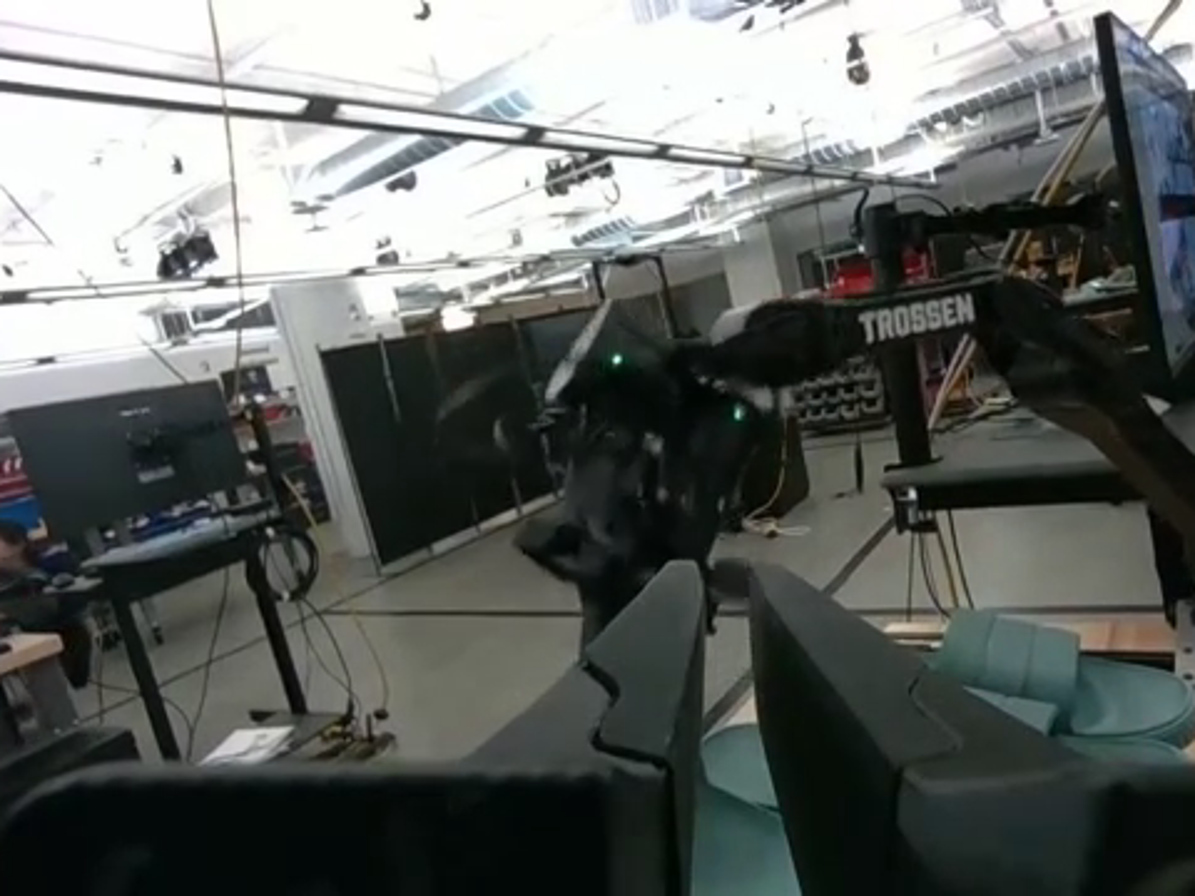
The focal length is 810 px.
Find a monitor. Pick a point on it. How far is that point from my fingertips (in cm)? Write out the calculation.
Where the fingertips would meet: at (726, 597), depth ≈ 11.0 cm
Monitor: at (133, 451), depth ≈ 275.9 cm
Ahead = object depth - fingertip depth = 275.9 - 11.0 = 264.9 cm
Right of the fingertips ≈ -179.9 cm
Down from the fingertips ≈ -3.4 cm
Straight-line distance = √(ahead² + right² + down²) = √(264.9² + (-179.9)² + (-3.4)²) = 320.2 cm
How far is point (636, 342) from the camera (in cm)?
47.2
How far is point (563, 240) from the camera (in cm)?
524.8
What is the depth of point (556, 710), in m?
0.066
